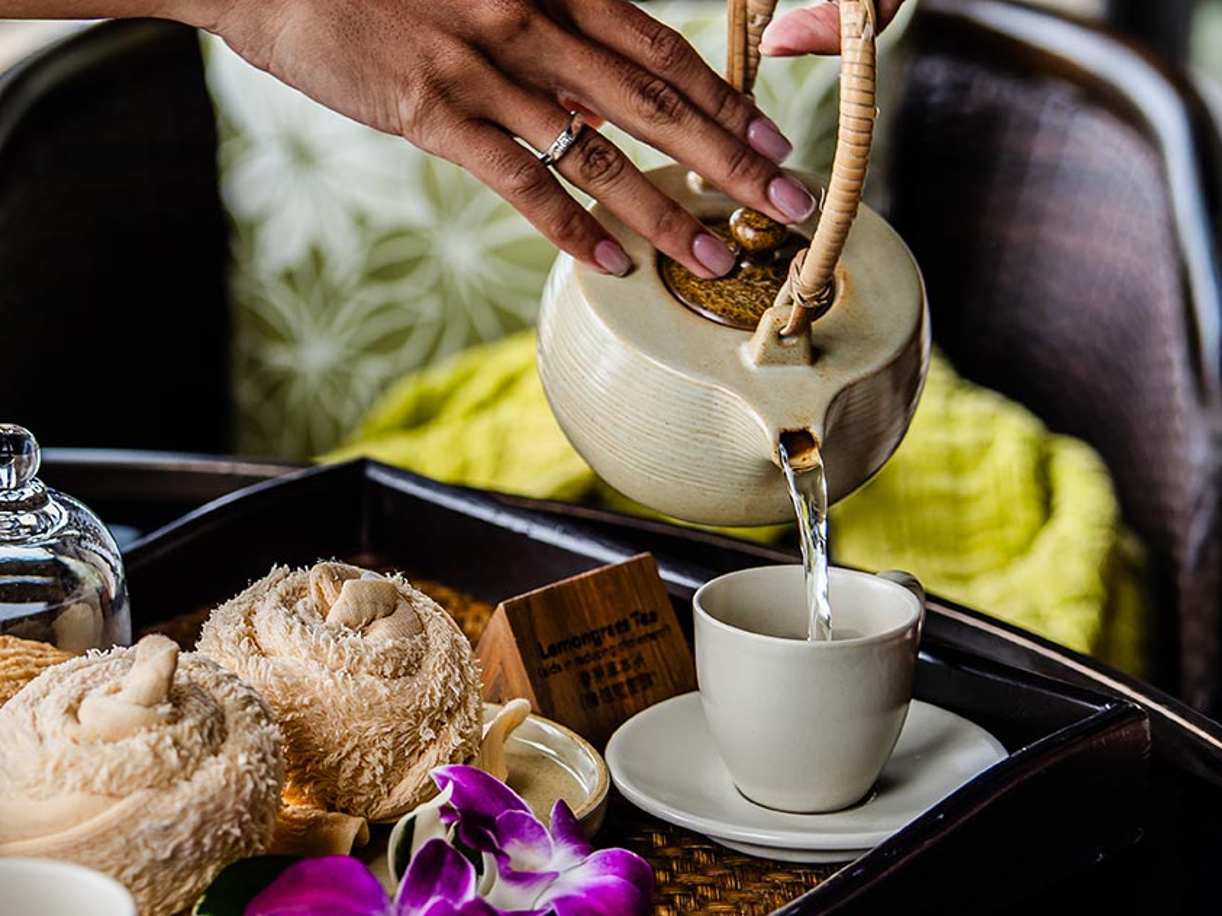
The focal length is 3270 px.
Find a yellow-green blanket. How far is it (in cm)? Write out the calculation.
Location: (911, 515)
Edges: (377, 406), (1135, 551)
Size in pixels = sqrt((1135 - 377)^2 + (551 - 406)^2) = 772 px
True size: about 37.9 cm
Depth = focal length * true size / size in pixels = 3270 * 37.9 / 772 = 160.5 cm
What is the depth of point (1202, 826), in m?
0.98
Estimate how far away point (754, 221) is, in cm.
97.1
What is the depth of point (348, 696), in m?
0.91
